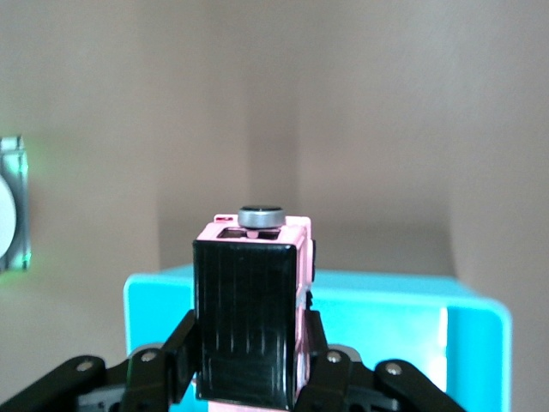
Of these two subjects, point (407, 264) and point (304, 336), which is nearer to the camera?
point (304, 336)

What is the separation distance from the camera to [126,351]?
43.4 centimetres

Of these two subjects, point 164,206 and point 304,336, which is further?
point 164,206

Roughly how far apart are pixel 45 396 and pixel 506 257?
34.1cm

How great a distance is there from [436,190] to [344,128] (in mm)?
107

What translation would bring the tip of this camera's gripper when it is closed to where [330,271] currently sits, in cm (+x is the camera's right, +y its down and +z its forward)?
(6.6, 0.6, 17.7)

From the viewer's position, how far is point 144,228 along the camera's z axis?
416 millimetres

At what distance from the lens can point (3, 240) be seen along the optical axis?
17.23 inches

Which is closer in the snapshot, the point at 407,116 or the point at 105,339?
the point at 407,116

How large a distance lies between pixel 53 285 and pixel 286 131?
399mm

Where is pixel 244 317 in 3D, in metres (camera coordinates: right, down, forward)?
(-0.013, 0.046, 0.139)

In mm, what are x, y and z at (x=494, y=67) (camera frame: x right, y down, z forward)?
(195, -125, 294)

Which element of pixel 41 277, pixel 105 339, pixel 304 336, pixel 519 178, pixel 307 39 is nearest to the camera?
pixel 304 336

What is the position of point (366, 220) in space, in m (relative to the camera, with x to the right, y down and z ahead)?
(0.090, 0.013, 0.333)

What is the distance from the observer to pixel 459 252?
30.8cm

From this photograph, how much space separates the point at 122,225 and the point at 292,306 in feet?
1.169

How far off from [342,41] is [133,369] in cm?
33.5

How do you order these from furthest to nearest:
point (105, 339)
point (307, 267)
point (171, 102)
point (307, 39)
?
point (105, 339) > point (171, 102) > point (307, 39) > point (307, 267)

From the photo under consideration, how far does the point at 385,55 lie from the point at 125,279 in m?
0.401

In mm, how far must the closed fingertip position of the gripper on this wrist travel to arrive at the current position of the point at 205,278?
42

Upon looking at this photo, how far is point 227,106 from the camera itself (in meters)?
0.375

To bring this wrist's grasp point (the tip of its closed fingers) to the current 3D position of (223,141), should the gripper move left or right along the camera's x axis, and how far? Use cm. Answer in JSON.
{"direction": "left", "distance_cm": 5.0}

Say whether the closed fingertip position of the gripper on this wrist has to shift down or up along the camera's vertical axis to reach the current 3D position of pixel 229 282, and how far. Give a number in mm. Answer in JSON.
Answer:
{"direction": "up", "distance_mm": 28}

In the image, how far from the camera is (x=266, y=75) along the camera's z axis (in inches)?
14.15

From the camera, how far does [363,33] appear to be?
0.327 meters

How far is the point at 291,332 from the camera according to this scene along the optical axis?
13.6 centimetres

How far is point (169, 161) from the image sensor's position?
1.315 ft
